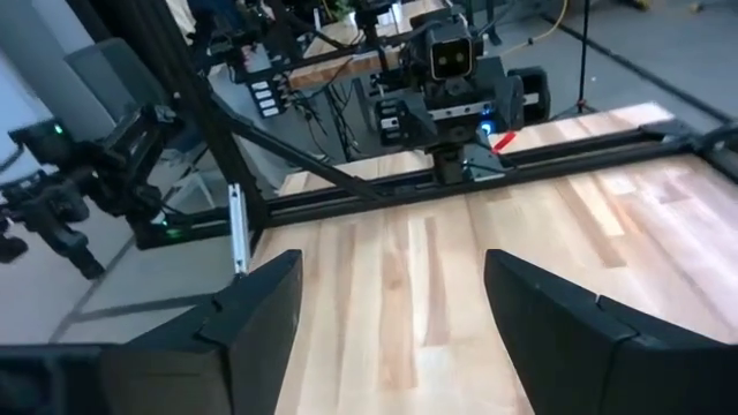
the surface at 730,67 depth from viewpoint - 233.5 cm
the surface at 183,152 depth estimate - 238.1 cm
the surface at 715,307 z distance from camera - 38.6 cm
